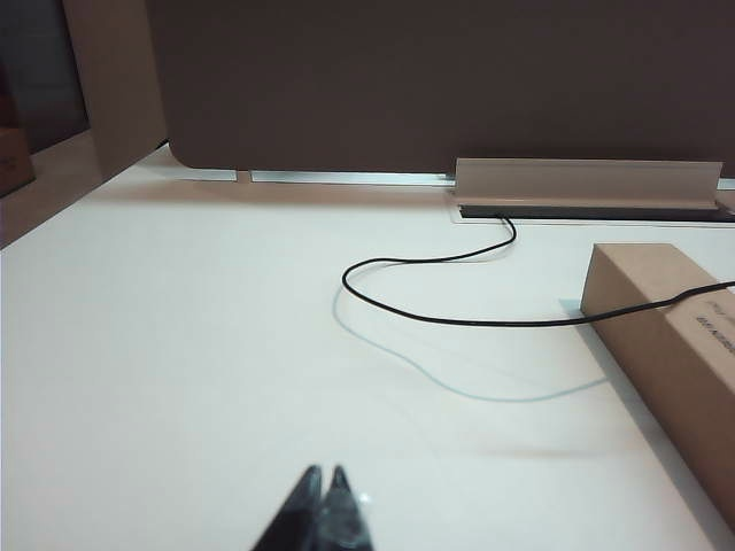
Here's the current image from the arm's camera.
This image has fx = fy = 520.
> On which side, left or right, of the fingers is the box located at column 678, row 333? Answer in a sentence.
To line up with the box located at column 678, row 333, the gripper must shift right.
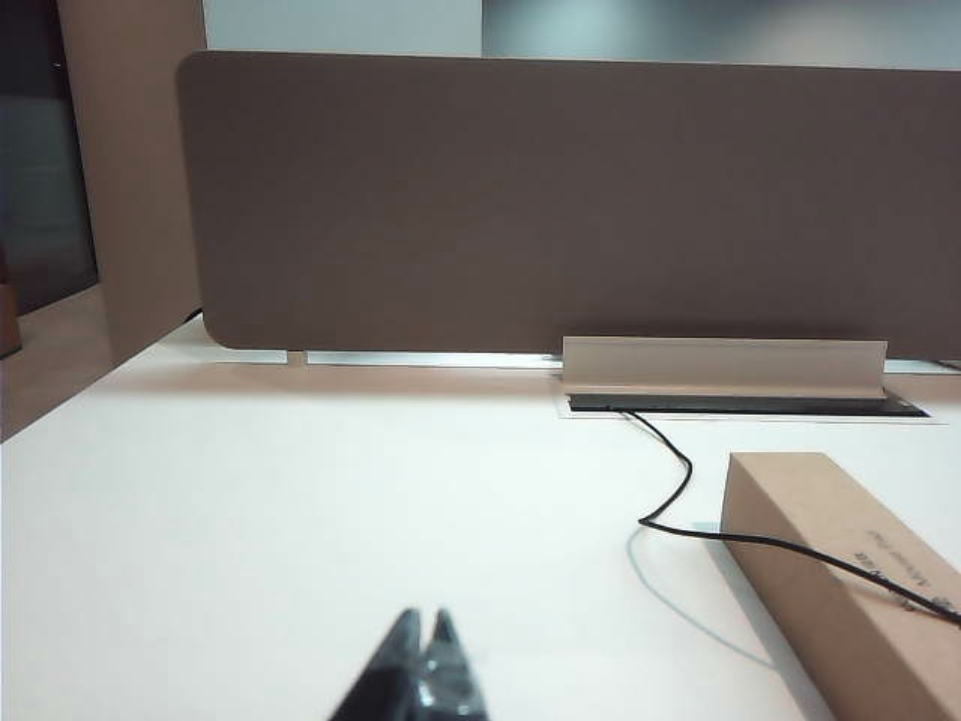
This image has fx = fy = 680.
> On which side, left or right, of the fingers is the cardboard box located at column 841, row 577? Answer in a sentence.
To line up with the cardboard box located at column 841, row 577, the gripper must shift right.
